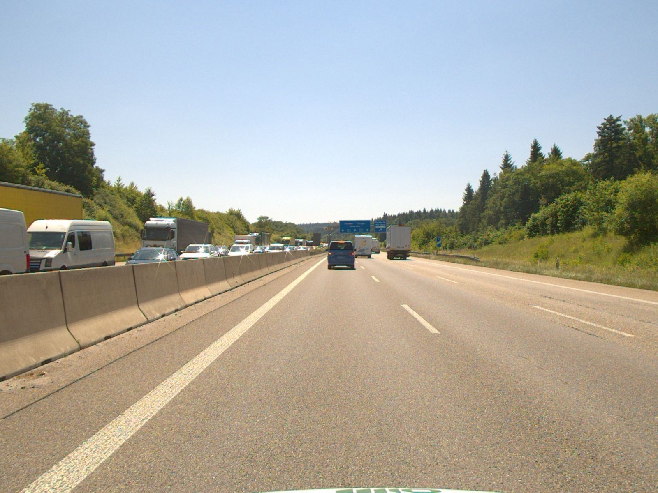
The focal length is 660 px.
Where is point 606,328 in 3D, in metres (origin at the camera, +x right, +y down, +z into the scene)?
(5.31, 1.50, 12.55)

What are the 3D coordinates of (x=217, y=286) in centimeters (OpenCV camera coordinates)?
(-363, 124, 2174)

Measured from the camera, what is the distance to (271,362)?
8.81 m

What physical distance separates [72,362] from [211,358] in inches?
70.6

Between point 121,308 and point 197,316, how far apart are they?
2415 millimetres

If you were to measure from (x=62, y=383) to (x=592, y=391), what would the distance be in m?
5.79

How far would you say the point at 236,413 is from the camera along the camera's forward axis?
607cm

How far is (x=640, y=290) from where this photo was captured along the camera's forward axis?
24.2m

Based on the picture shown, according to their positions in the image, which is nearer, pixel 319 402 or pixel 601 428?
pixel 601 428

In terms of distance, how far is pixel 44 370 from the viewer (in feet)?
27.2

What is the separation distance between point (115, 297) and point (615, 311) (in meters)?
11.6

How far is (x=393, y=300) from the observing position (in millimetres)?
19085

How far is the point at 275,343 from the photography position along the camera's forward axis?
1060 centimetres

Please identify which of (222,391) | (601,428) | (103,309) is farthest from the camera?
(103,309)

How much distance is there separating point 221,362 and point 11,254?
13316mm

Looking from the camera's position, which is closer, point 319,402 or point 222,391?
point 319,402

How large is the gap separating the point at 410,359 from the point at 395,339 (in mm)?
2008

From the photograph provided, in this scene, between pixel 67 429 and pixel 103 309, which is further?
pixel 103 309

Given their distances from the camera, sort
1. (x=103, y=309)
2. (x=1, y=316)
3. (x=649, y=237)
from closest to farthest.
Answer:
(x=1, y=316) → (x=103, y=309) → (x=649, y=237)

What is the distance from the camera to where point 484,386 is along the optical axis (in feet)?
23.6

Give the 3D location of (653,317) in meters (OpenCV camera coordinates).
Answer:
(7.25, 1.51, 14.59)

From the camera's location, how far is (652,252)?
34.7 meters

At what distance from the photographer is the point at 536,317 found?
48.0ft
